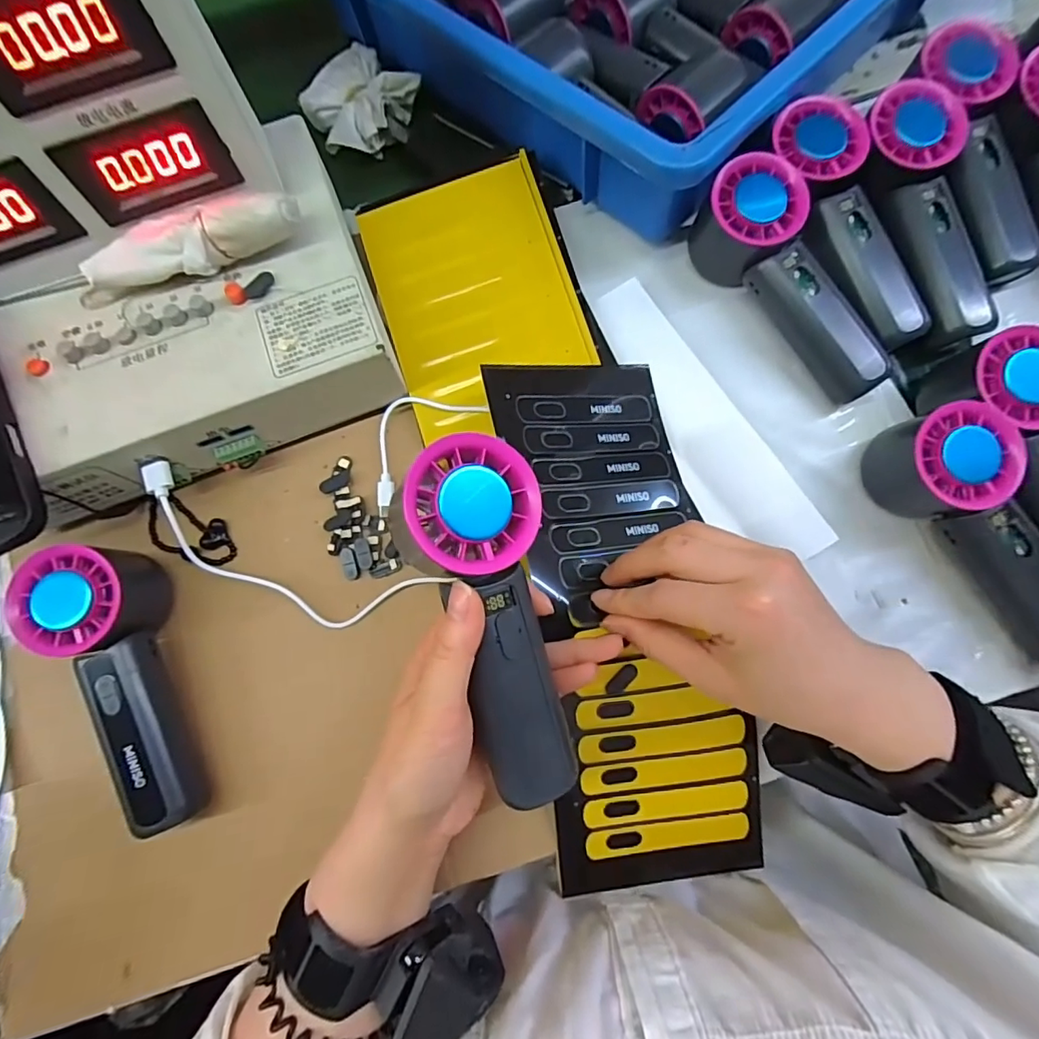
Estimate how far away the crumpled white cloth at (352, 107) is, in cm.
39.9
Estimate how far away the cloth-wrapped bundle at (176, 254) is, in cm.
29.3
